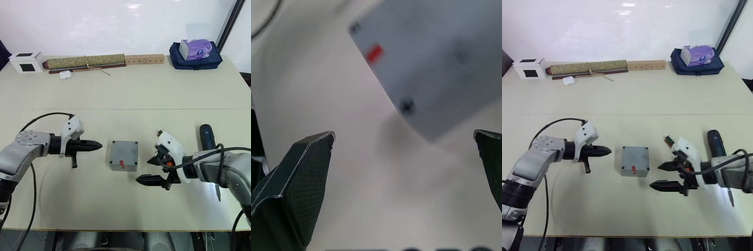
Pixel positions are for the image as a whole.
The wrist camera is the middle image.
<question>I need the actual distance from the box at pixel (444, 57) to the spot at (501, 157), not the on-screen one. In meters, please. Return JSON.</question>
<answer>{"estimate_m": 0.054}</answer>
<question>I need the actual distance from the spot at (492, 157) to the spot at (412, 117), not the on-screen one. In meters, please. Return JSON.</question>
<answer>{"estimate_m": 0.045}</answer>
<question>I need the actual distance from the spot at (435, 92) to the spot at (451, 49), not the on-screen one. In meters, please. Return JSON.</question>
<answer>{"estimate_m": 0.022}</answer>
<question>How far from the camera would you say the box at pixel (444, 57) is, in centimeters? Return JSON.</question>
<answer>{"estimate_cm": 9.8}</answer>
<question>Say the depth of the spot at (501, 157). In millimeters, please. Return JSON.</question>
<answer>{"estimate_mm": 75}</answer>
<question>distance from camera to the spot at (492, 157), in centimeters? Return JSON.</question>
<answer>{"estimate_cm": 8.2}</answer>
